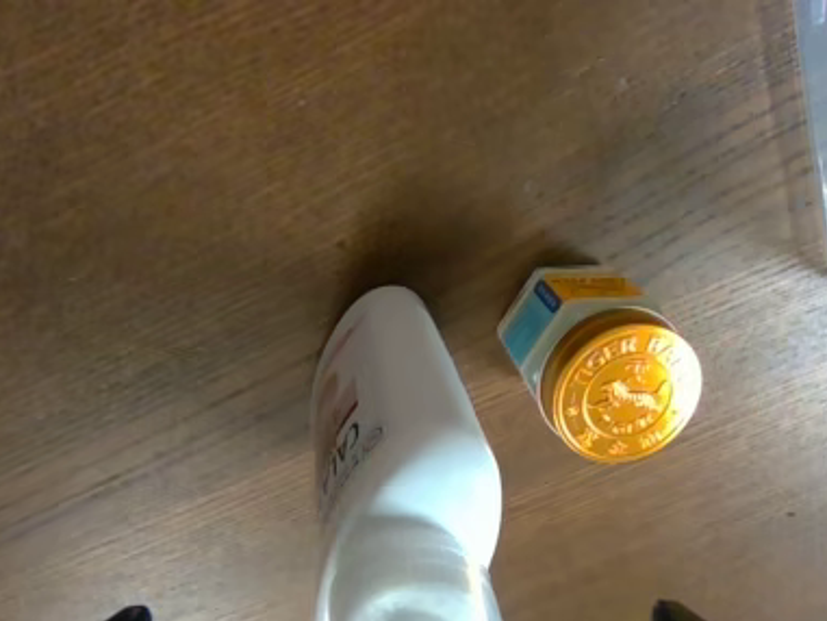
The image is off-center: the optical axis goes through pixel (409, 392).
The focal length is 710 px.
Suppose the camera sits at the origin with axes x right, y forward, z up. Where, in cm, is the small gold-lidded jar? 4.6, 16.9, 0.9
